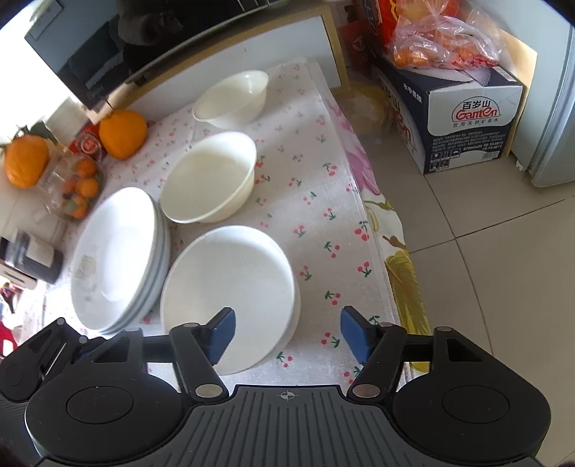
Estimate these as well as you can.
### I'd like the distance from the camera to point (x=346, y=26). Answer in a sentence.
The camera is separated from point (x=346, y=26) by 51.8 cm.

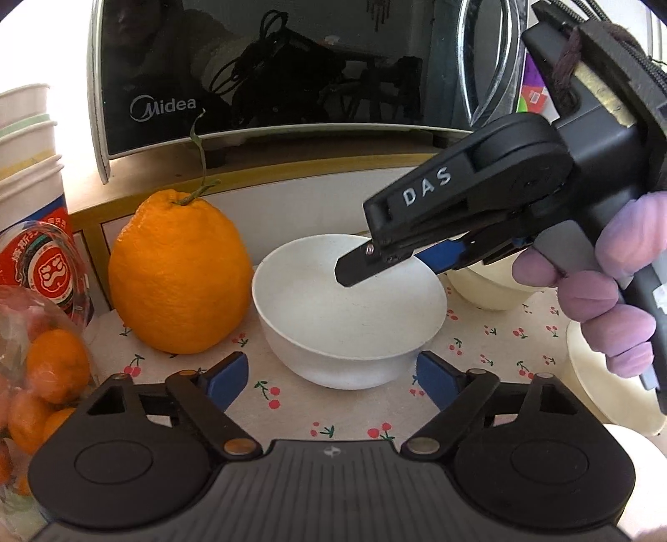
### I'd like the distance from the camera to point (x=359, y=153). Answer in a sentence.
The camera is separated from point (x=359, y=153) by 33.8 cm.

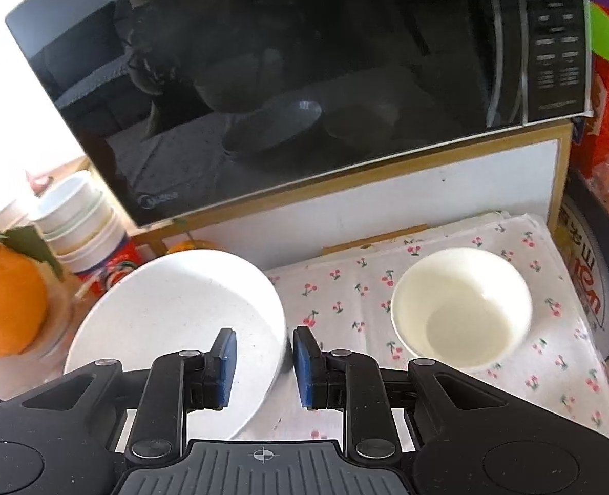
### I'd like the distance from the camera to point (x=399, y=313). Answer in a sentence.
The camera is separated from point (x=399, y=313) by 29.8 cm.

